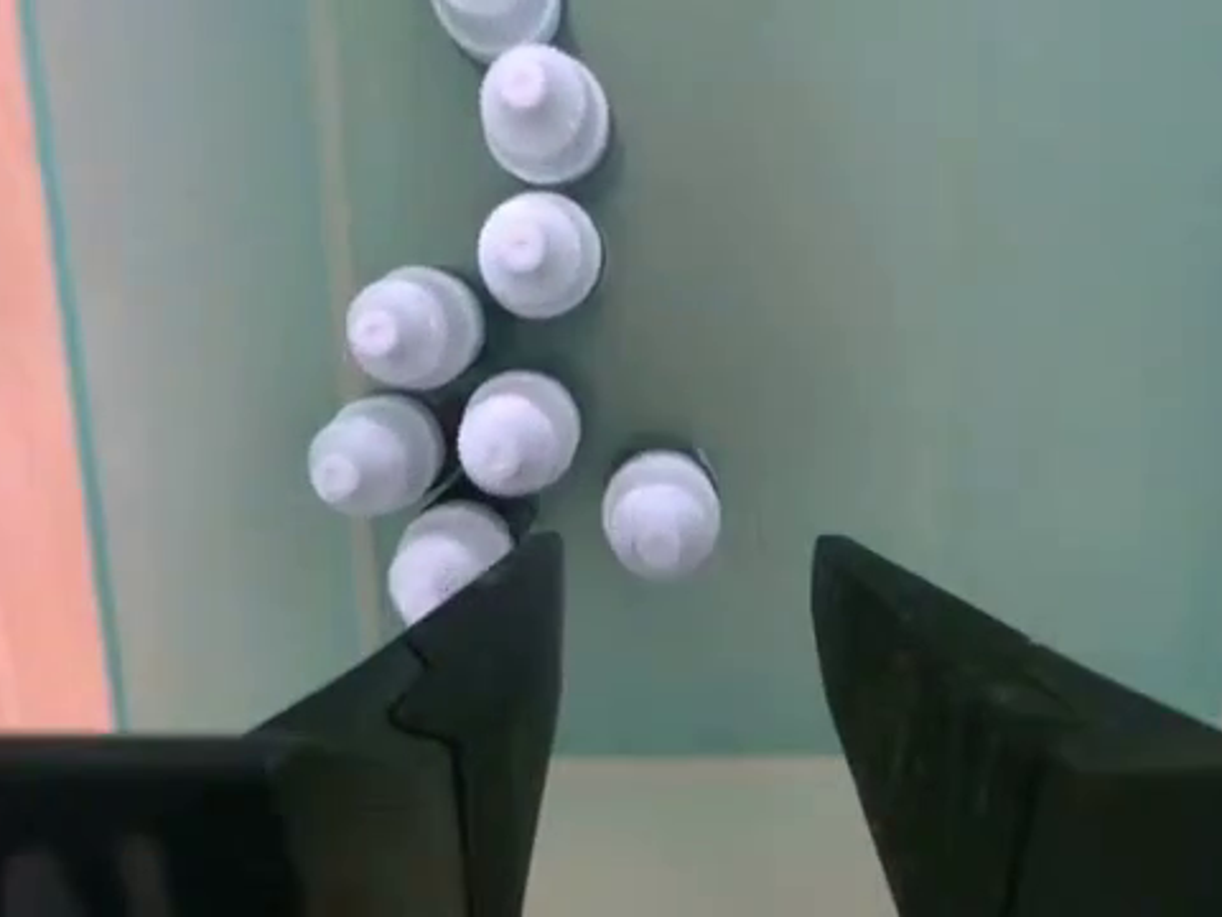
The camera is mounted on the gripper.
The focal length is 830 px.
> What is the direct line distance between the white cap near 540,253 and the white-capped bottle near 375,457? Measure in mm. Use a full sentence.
In the real scene, the white cap near 540,253 and the white-capped bottle near 375,457 are separated by 35mm, point to point.
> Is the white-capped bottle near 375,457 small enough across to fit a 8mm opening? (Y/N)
N
